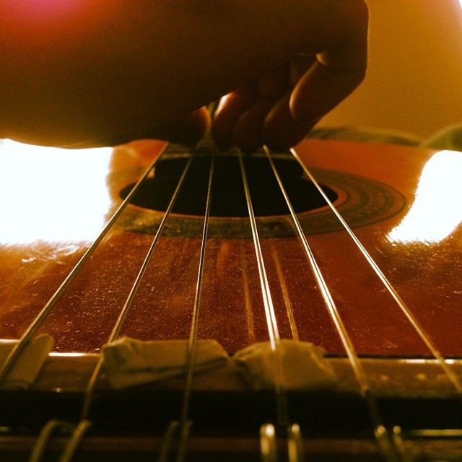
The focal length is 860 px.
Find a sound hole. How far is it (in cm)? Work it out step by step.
Pixel: (230, 187)
Endpoints: (126, 187), (334, 191)
Size in the image = sqrt((334 - 126)^2 + (191 - 187)^2) = 208 px
Actual size: about 8.3 cm
Depth = focal length * actual size / size in the image = 860 * 8.3 / 208 = 34.3 cm
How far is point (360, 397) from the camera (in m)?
0.196
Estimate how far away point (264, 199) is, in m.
0.329
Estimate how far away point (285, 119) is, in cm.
36.2
